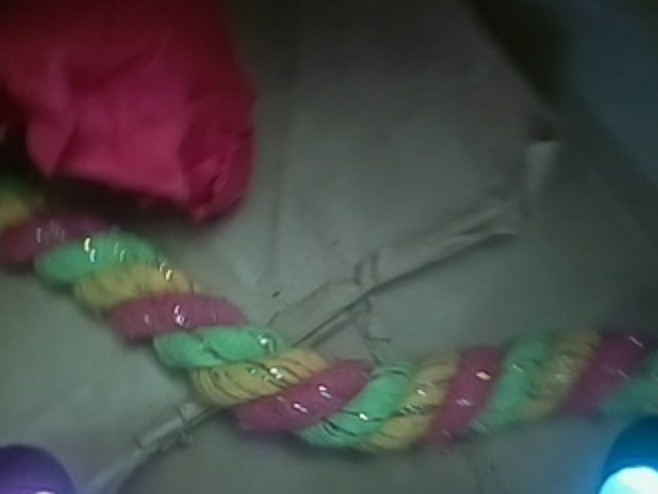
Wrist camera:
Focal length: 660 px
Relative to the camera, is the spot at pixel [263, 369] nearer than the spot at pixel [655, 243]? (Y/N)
Y
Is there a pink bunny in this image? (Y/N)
N
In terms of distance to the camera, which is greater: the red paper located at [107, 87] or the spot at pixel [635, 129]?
The spot at pixel [635, 129]
